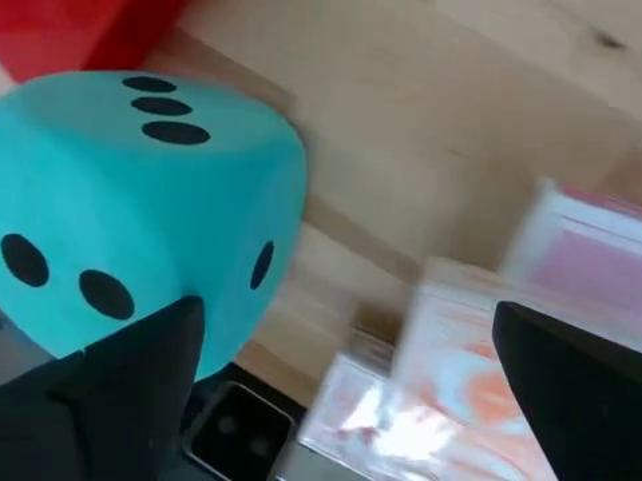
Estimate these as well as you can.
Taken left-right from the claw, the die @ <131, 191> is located 0.05 m to the left.
